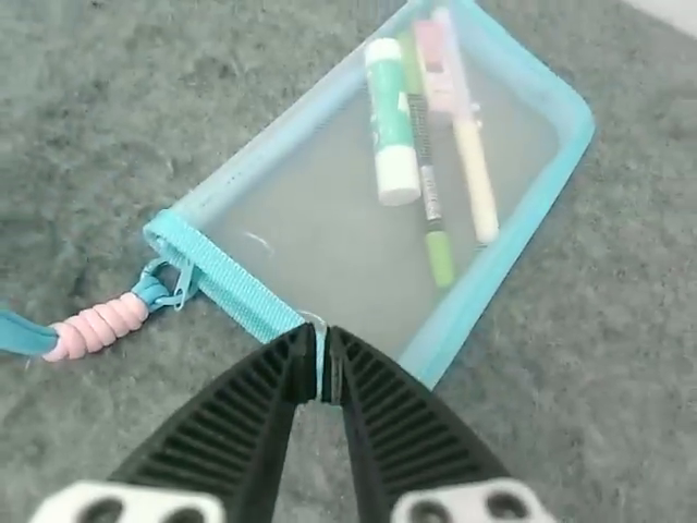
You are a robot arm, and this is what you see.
pixel x=381, y=453 distance to camera: 8.9cm
shallower of pixel x=473, y=262 and pixel x=139, y=323: pixel x=139, y=323
depth of pixel x=221, y=209: 21.7cm
pixel x=33, y=241 range from camera: 19.3cm
pixel x=205, y=28 observed depth: 24.1cm
